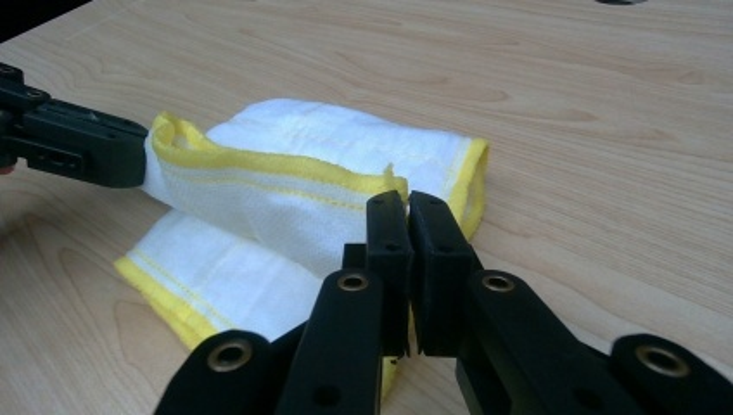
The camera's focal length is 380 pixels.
Looking through the camera, the towel seen at (x=329, y=147) is about 17.4 centimetres away.
The nearer to the camera, of pixel (x=481, y=232) and pixel (x=460, y=303), is pixel (x=460, y=303).
The direct distance between the towel seen at (x=329, y=147) and pixel (x=460, y=303) works out to 11.5 centimetres.
Between pixel (x=109, y=108) and pixel (x=125, y=339), the object deeper in the scene is pixel (x=109, y=108).
The depth of pixel (x=85, y=116) is 15.2 centimetres.
Relative to the camera, pixel (x=99, y=71) sits at a depth of 34.0 centimetres.
